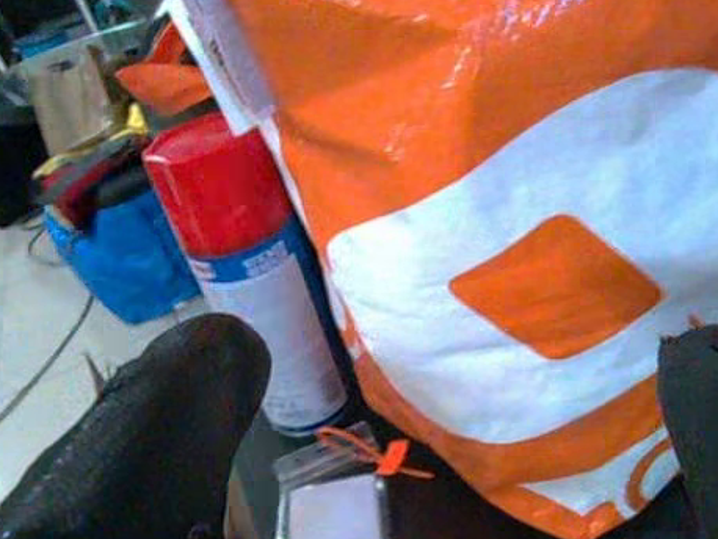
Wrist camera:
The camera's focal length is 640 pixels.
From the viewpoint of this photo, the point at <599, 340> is 24.1 centimeters away.
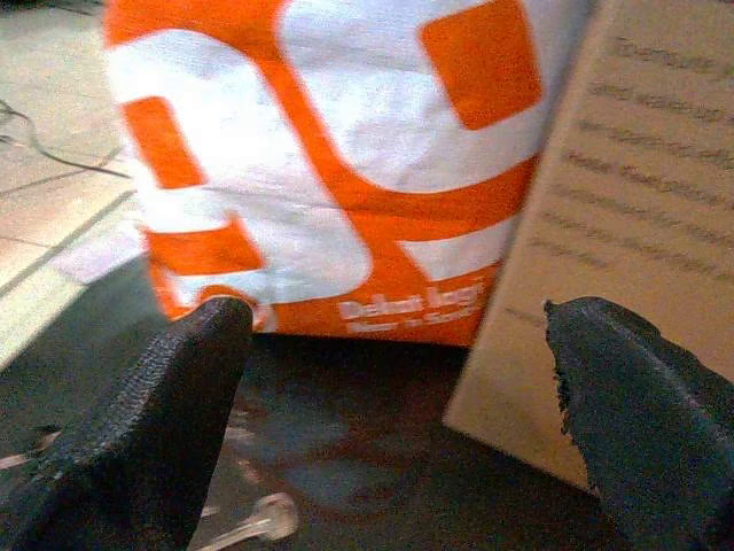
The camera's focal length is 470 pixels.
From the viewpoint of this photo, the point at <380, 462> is 31.1 centimeters away.
